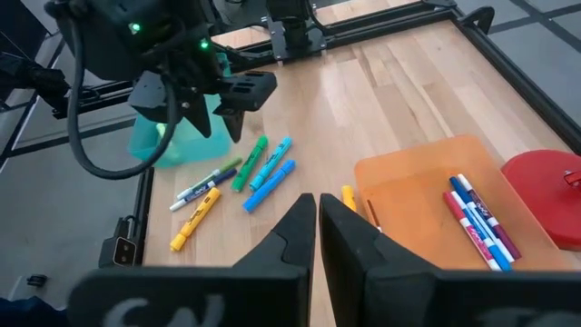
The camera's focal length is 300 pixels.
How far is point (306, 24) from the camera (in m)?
0.677
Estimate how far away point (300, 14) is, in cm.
61.6
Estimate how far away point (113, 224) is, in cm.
157.3
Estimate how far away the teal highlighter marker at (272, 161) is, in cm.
56.3
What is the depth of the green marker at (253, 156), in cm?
58.5
